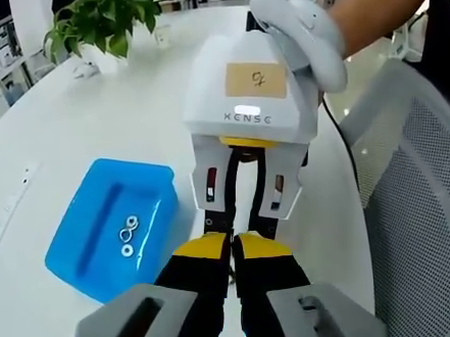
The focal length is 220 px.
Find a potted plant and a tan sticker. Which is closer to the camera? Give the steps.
Potted plant: pixel (96, 29), depth: about 43.2 cm
Tan sticker: pixel (248, 79), depth: about 9.0 cm
Comparison: 9.0 < 43.2
Answer: tan sticker
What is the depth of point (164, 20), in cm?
120.9
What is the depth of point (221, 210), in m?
0.160
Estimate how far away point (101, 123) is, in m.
0.402
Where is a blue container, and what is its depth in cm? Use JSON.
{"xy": [116, 191], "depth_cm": 27.2}
